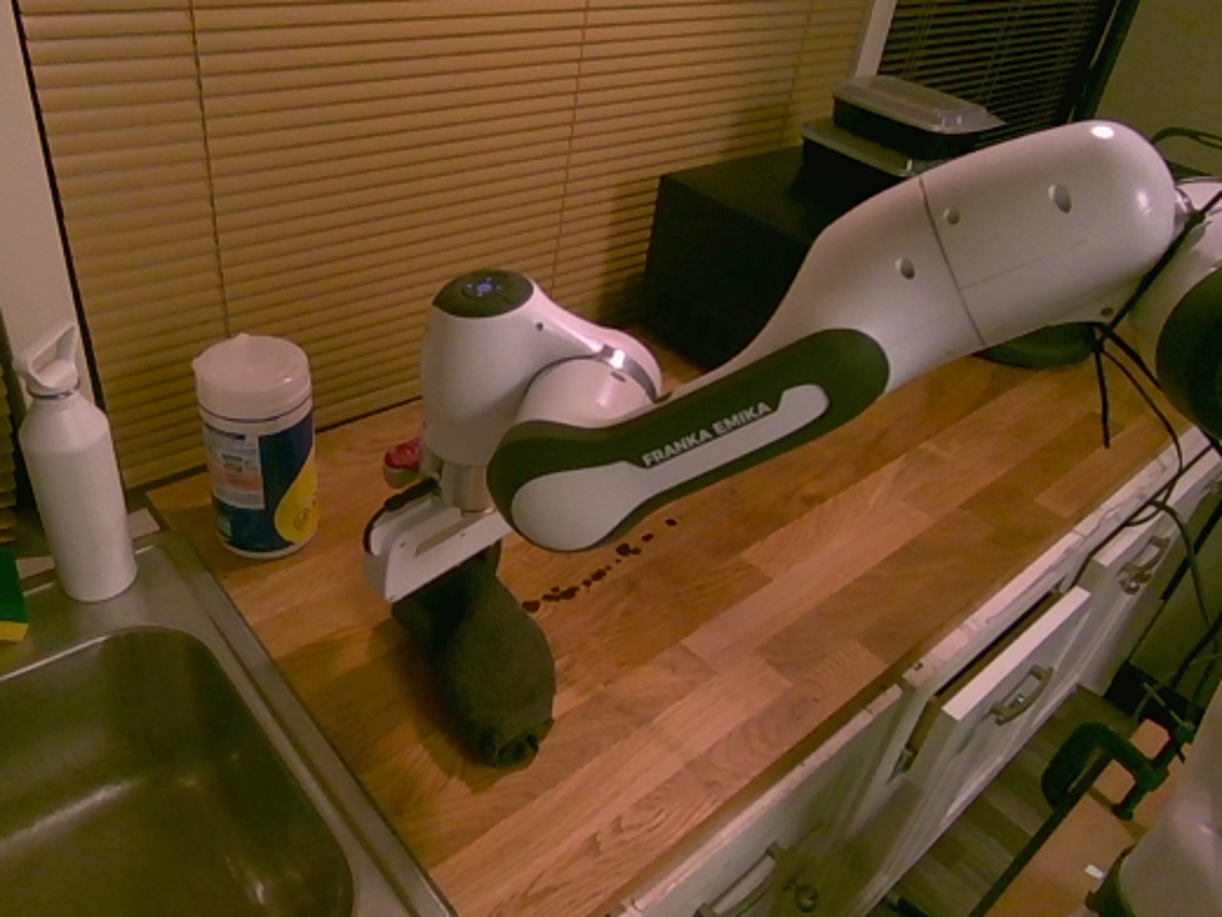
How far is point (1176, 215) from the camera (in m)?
0.488
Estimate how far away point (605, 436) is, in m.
0.575
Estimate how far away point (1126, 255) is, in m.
0.491
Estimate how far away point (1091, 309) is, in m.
0.530
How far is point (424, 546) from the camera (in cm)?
74.8
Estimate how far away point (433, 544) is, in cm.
75.2
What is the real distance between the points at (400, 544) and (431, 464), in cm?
6.5
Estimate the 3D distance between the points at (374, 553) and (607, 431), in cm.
25.2
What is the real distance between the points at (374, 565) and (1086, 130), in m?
0.551
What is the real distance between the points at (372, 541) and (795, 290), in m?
0.364
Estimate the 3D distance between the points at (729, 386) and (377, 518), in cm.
29.9
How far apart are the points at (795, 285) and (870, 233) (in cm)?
5.0
